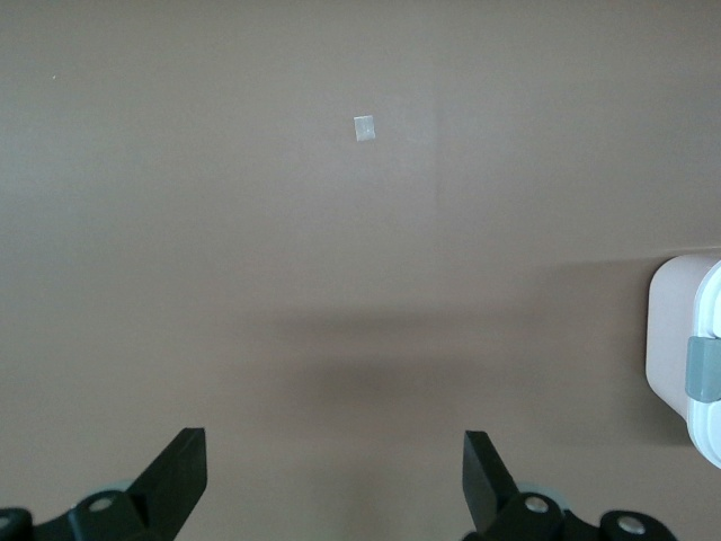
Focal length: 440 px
how far r the fingers from the box near x=687, y=360 Roughly 44.1 centimeters
